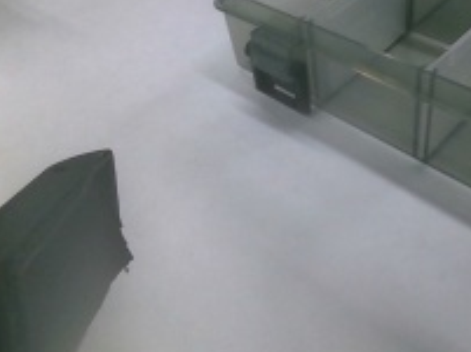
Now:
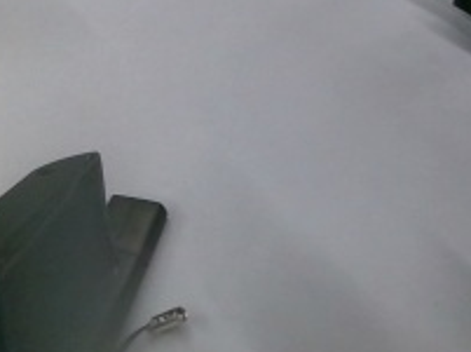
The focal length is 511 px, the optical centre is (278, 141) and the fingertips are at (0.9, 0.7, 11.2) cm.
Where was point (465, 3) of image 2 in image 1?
[263, 87]
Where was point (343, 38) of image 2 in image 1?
[170, 128]
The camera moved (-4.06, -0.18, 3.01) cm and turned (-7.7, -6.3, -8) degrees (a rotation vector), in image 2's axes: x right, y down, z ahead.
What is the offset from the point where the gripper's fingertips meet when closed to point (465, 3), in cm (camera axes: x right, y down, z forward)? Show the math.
Same point in image 1: (263, 87)
Lens distortion: small
Corrected for the turn = (263, 87) rotated by (7.7, 6.3, 8) degrees = (332, 18)
Shift in x = 332 - 465 = -133 px
Pixels from centre = 332 - 278 = 54 px
Depth = (focal length * move right - pixels from centre * move ahead) / shift = (511 * (-4.06) - 54 * 3.01) / (-133) = (-2074.66 - 162.54) / (-133) = -2237.2 / (-133) = 16.8 cm
Right of the camera = (x - centre x) * depth / focal length = (465 - 278) * 16.8 / 511 = 6.1 cm
Down from the camera = (y - centre y) * depth / focal length = (3 - 141) * 16.8 / 511 = -4.5 cm
Offset = (right, down, depth) - fingertips = (6.1, -4.5, 16.8) - (0.9, 0.7, 11.2) = (5.2, -5.2, 5.6) cm
Is that point where the fingertips would close? no
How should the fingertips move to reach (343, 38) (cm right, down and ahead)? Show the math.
Same point in image 1: (170, 128)
Lens distortion: small
Corrected for the turn = (170, 128) rotated by (7.7, 6.3, 8) degrees = (234, 49)
Shift in x = 234 - 343 = -109 px
Pixels from centre = 234 - 278 = -44 px
Depth = (focal length * move right - pixels from centre * move ahead) / shift = (511 * (-4.06) - (-44) * 3.01) / (-109) = (-2074.66 - (-132.44)) / (-109) = -1942.22 / (-109) = 17.8 cm
Right of the camera = (x - centre x) * depth / focal length = (343 - 278) * 17.8 / 511 = 2.3 cm
Down from the camera = (y - centre y) * depth / focal length = (38 - 141) * 17.8 / 511 = -3.6 cm
Offset = (right, down, depth) - fingertips = (2.3, -3.6, 17.8) - (0.9, 0.7, 11.2) = (1.4, -4.3, 6.6) cm
Is that point where the fingertips would close? no
